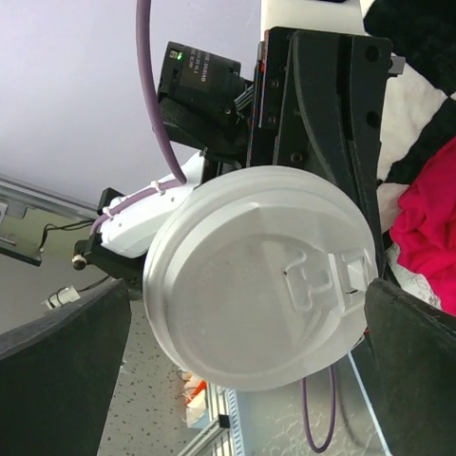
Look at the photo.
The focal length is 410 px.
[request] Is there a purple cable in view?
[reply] Yes, a purple cable is visible.
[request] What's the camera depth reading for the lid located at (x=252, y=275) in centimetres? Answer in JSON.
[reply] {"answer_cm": 15.1}
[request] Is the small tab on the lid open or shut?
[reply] It looks shut.
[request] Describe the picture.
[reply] A white plastic cup lid is seen up close between two dark gripper fingers, with black and white robot hardware, a purple cable and red, black and white fabric behind it.
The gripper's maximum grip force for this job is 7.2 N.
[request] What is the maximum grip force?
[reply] 7.2 N
